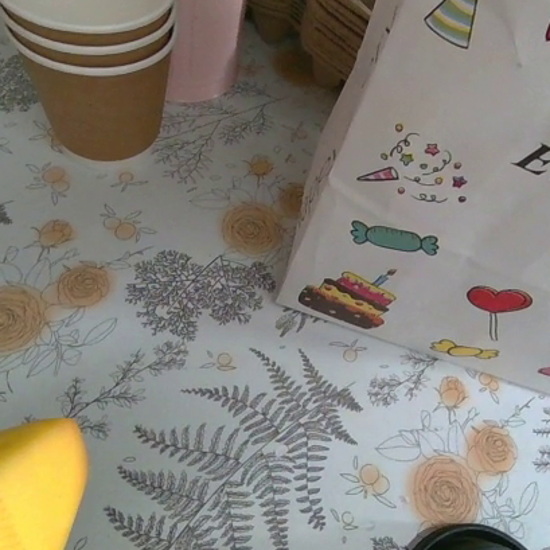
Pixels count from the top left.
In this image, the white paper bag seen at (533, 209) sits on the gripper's right.
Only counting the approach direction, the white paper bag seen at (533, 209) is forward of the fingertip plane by 0.117 metres.
